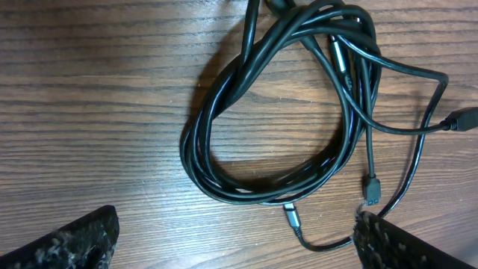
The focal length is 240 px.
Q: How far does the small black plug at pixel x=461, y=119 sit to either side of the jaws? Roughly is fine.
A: right by 17 cm
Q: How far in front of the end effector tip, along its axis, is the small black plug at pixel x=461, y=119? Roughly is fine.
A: 10 cm
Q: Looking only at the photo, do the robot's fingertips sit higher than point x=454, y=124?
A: no
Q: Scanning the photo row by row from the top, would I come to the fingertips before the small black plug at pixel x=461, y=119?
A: no
